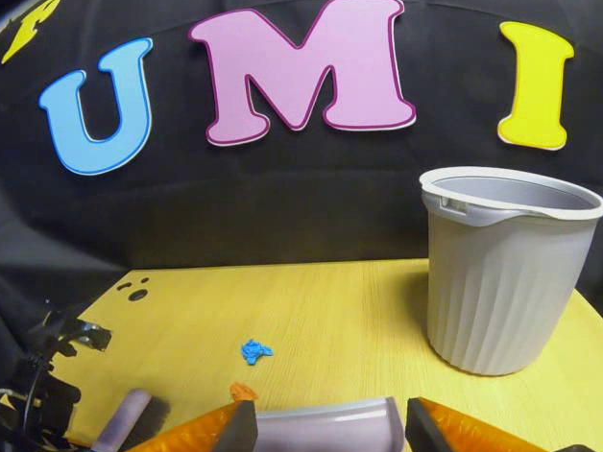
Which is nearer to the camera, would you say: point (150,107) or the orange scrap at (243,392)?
The orange scrap at (243,392).
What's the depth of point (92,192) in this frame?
22.8 inches.
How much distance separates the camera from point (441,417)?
3.8 inches.
